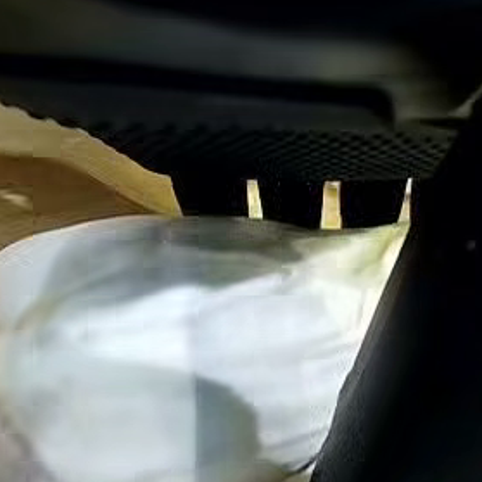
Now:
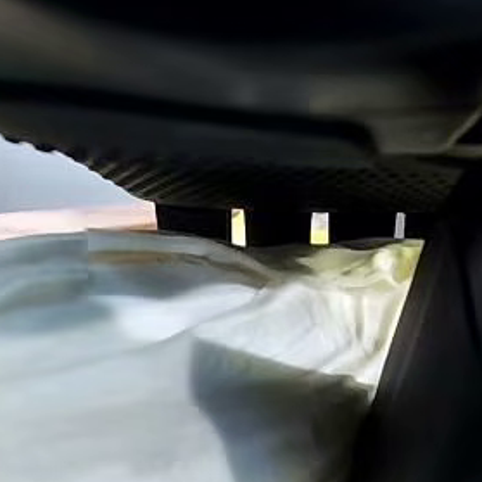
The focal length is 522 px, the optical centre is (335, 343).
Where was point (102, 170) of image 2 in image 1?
on the gripper
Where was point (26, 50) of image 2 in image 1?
on the gripper
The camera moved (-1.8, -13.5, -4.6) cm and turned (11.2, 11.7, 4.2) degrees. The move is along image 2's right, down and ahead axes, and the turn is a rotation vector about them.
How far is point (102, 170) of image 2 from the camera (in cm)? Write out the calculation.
Match in image 1: it moves with the camera, so can't triangulate
Depth by eye ~ 7.6 cm
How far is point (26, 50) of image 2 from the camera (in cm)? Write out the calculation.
Match in image 1: it moves with the camera, so can't triangulate
Depth by eye ~ 4.8 cm
